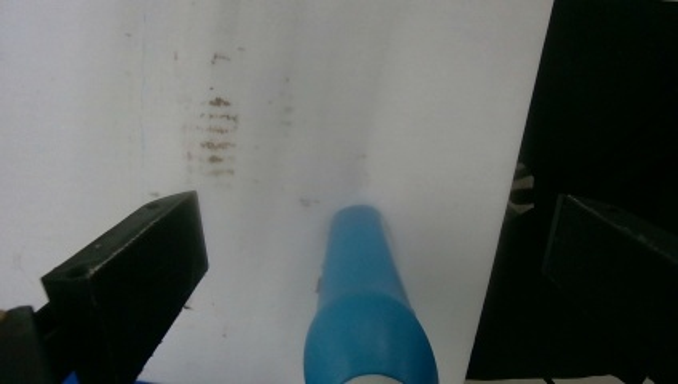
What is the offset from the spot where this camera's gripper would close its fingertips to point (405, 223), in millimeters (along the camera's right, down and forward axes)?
(45, 18, 173)

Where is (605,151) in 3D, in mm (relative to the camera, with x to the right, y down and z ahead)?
(271, -42, 350)

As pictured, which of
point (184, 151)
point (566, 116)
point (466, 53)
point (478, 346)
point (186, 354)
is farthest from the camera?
point (478, 346)

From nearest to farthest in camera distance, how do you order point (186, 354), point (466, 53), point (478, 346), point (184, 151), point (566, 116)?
1. point (466, 53)
2. point (184, 151)
3. point (186, 354)
4. point (566, 116)
5. point (478, 346)

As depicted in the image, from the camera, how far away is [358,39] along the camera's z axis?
26.0 cm

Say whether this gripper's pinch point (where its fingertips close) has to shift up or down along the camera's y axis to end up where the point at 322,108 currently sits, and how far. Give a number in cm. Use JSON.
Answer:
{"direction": "up", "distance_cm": 7.3}

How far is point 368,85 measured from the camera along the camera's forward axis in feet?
0.873

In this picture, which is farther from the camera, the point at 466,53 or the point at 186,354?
the point at 186,354

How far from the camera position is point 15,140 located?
285 mm

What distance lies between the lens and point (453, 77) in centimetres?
26.3

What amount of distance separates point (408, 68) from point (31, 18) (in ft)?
0.959

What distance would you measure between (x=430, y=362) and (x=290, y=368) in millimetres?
223

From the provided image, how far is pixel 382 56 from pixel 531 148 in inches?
8.40

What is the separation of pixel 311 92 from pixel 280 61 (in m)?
0.032

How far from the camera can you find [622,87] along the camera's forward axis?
33.9 centimetres

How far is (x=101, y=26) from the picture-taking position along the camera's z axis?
26.5cm

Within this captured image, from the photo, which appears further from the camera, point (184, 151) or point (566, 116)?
point (566, 116)

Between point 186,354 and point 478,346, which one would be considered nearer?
point 186,354

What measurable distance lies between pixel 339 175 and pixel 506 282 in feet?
0.878

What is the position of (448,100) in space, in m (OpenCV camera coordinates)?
(0.084, -0.071, 0.266)

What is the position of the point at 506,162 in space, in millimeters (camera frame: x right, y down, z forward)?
(132, -24, 273)

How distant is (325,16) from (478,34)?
0.115 metres

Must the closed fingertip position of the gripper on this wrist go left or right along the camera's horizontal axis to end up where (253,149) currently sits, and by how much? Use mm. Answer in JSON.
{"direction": "left", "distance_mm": 79}

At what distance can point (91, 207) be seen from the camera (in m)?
0.294

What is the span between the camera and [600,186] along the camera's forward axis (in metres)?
0.361

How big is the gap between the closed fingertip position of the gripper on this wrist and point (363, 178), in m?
0.168

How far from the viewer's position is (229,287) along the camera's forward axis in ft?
0.995
